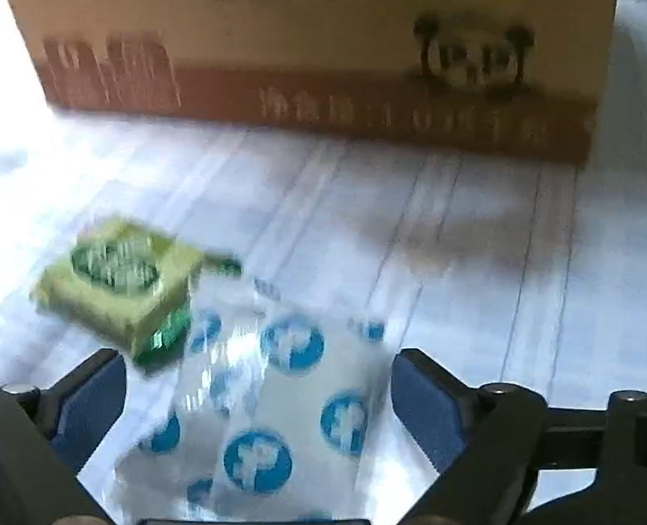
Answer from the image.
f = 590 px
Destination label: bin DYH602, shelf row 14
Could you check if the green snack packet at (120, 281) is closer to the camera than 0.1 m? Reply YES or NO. NO
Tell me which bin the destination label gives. The destination label gives bin DYH602.
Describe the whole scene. A two-fingered gripper with dark blue pads reaches over a pale, striped surface. Between its fingers is a clear and white plastic packet with round blue logos, and a green packet lies just beside it. A brown printed cardboard box stands at the back.
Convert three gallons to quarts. Three gallons is 12 quarts.
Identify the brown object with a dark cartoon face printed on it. It is a cardboard box.
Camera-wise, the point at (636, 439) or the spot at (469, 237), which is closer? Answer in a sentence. Between the point at (636, 439) and the spot at (469, 237), the one more in the foreground is the point at (636, 439).
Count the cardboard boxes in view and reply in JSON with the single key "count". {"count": 1}
